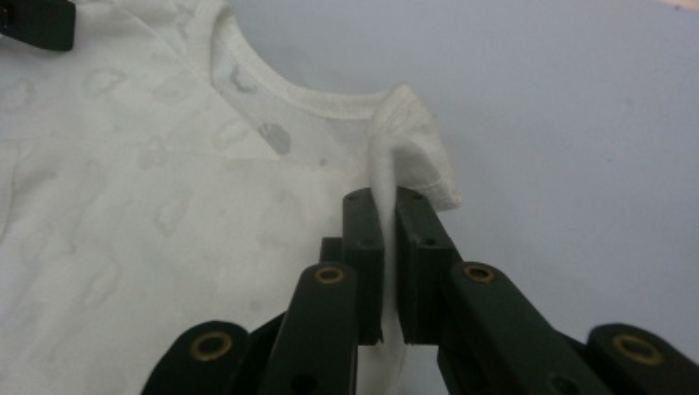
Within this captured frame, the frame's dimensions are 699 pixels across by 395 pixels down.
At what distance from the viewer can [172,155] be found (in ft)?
0.492

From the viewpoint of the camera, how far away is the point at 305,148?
0.149m

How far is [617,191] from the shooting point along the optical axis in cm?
14.3

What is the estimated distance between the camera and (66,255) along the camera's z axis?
12.0 centimetres

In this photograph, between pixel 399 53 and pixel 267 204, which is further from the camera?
pixel 399 53

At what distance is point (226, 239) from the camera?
123 millimetres

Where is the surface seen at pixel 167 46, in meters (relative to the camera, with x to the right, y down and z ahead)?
(-0.087, -0.072, 0.171)

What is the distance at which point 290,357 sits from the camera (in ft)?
0.168

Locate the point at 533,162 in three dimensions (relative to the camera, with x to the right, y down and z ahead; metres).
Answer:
(0.079, -0.015, 0.152)

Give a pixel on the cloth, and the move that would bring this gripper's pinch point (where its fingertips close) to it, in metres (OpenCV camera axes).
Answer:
(124, 206), offset (-0.093, -0.003, 0.021)

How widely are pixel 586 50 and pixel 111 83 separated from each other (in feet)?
0.769

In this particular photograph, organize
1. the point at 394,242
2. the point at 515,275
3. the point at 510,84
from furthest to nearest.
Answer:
the point at 510,84, the point at 515,275, the point at 394,242

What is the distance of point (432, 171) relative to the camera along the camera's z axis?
0.111 meters

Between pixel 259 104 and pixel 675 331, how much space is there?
0.589 ft

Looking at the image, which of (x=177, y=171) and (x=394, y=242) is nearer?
(x=394, y=242)

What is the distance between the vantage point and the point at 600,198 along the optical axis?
142 millimetres

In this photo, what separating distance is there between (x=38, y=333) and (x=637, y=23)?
0.955 ft
